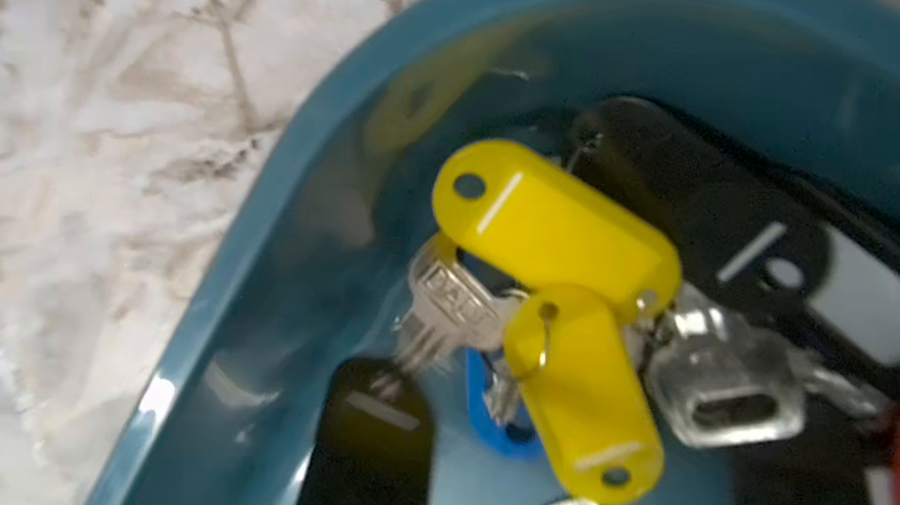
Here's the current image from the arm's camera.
Is it wrong to say that the yellow tag seen at (512, 206) sits left of the black-tagged key seen at (787, 255) from the camera's point of view?
No.
If a laser pointer's dot moved from the yellow tag seen at (512, 206) to the black-tagged key seen at (787, 255) on a screen displaying this picture, would it travel right or left?
Right.
